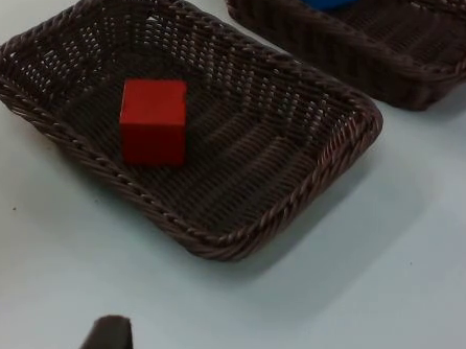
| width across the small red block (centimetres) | 4.9 |
